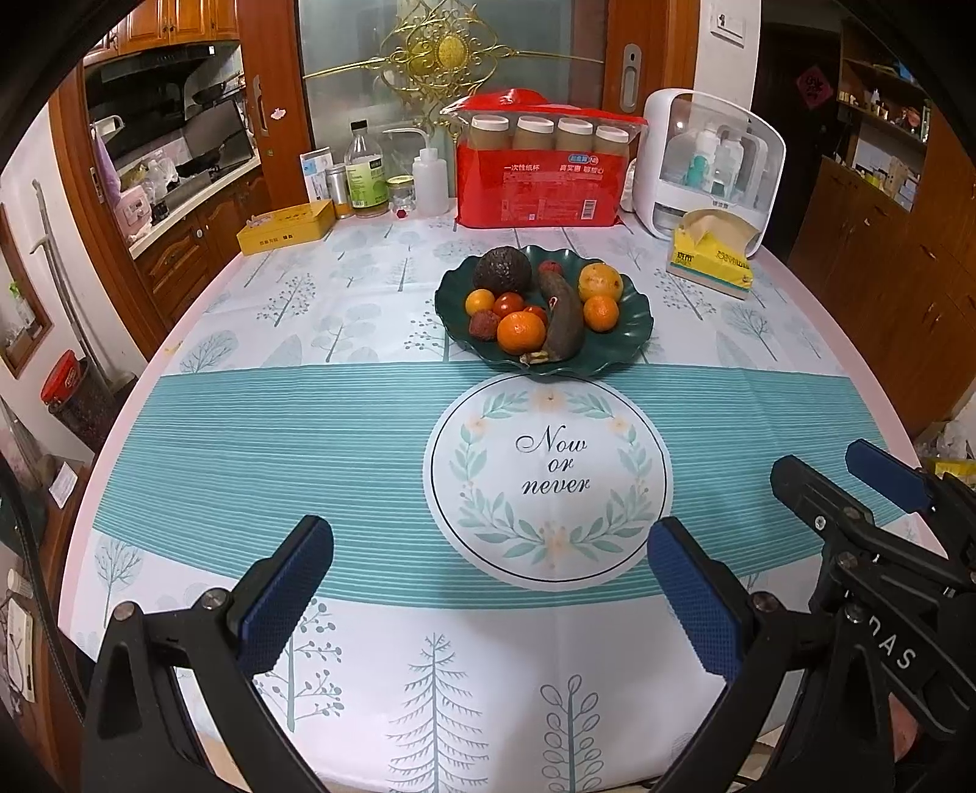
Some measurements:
### Starting at the avocado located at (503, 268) in the picture, which horizontal direction leads away from the yellow tissue pack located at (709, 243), left or right?
Left

### Panning which way, right or left, would be a mistake if you want the yellow tissue pack centred in the shot?
Left

